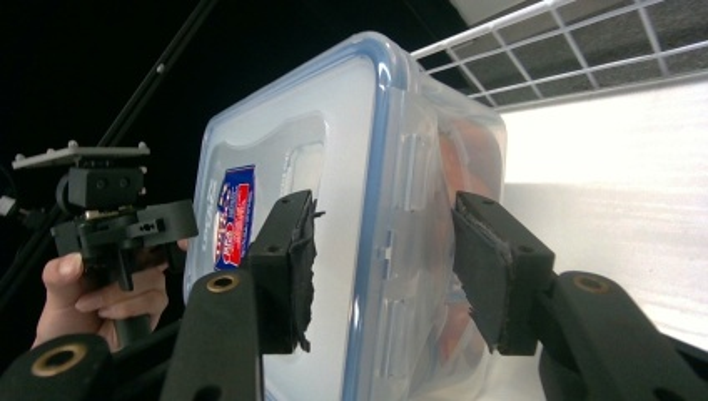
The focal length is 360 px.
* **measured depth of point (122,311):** 10.4 in
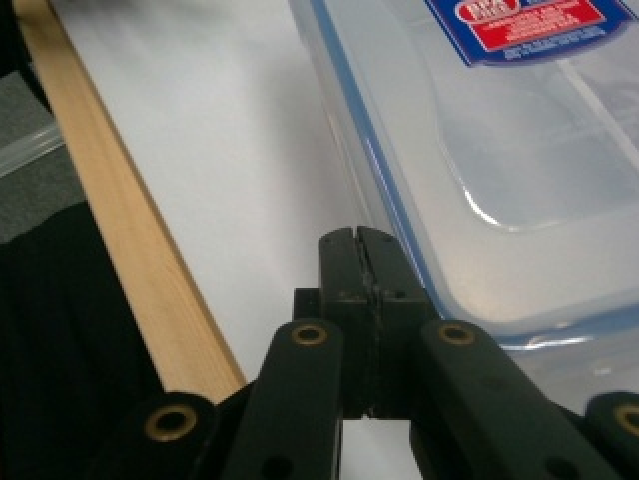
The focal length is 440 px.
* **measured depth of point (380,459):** 5.8 in
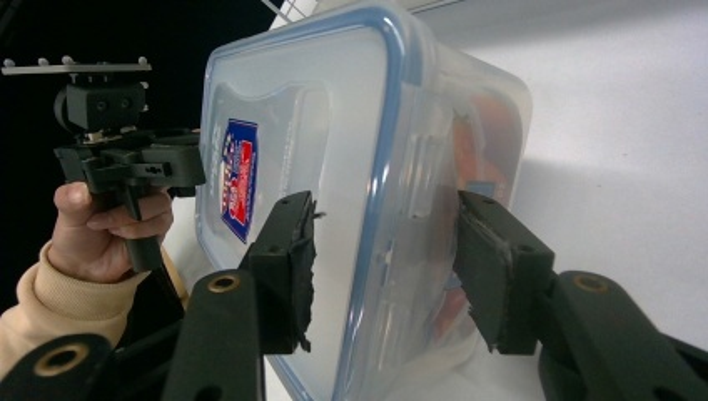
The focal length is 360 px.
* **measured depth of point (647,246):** 4.8 in
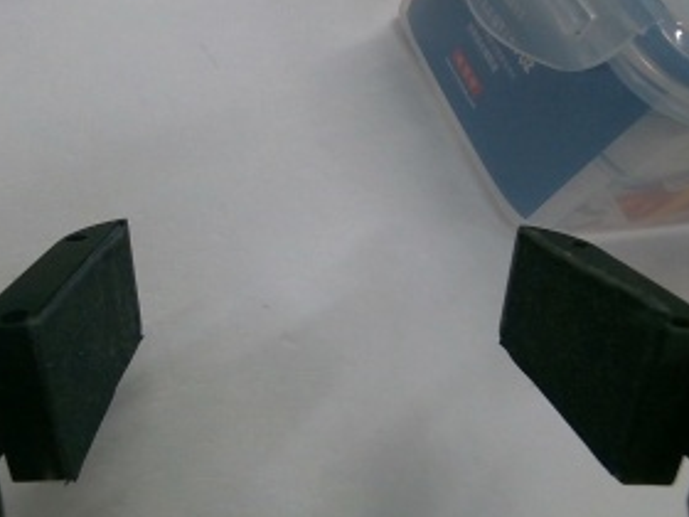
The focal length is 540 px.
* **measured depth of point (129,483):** 3.8 in
